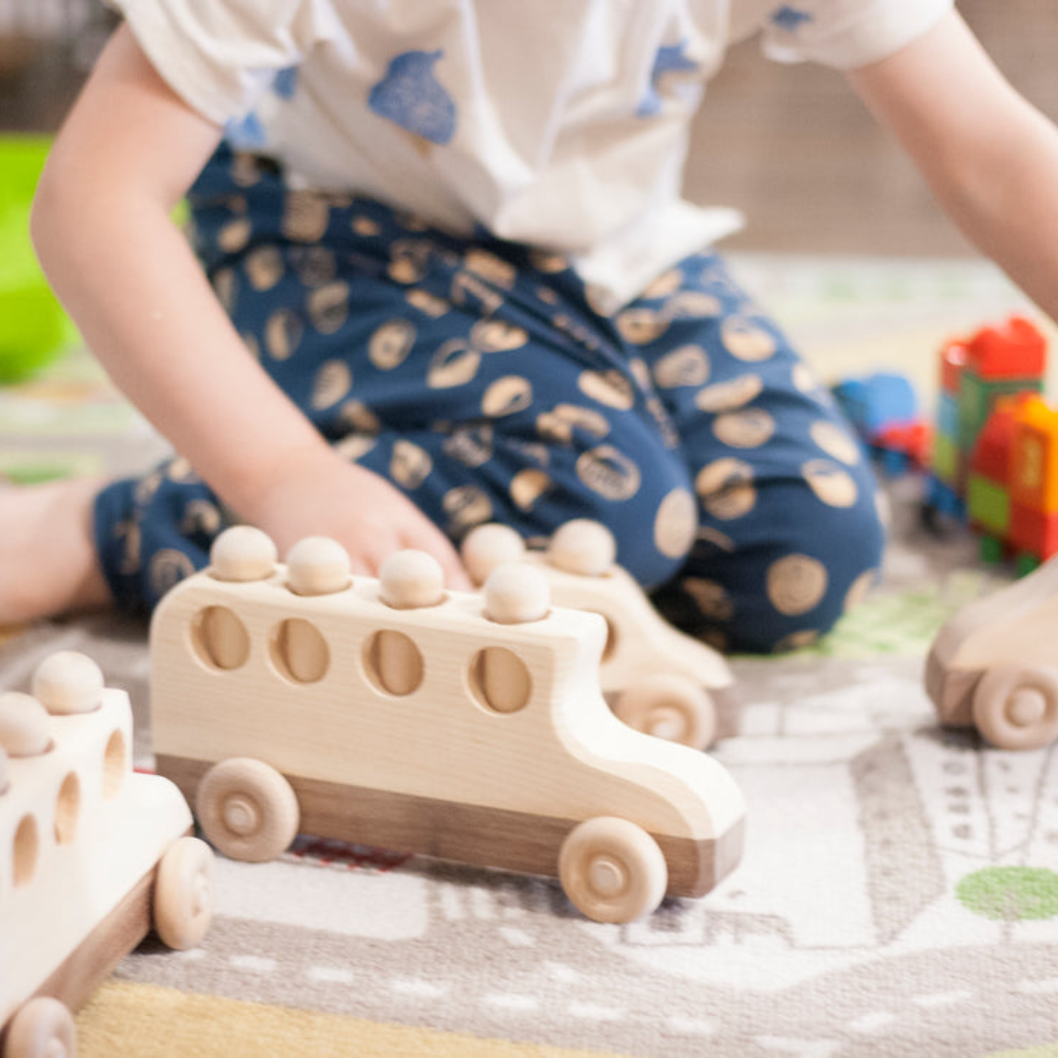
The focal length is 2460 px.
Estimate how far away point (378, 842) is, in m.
0.85
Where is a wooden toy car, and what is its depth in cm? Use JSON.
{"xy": [422, 726], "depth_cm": 83.3}
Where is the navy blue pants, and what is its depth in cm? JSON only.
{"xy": [527, 412], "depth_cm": 103.4}
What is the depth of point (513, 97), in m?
1.03
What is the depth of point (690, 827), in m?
0.81
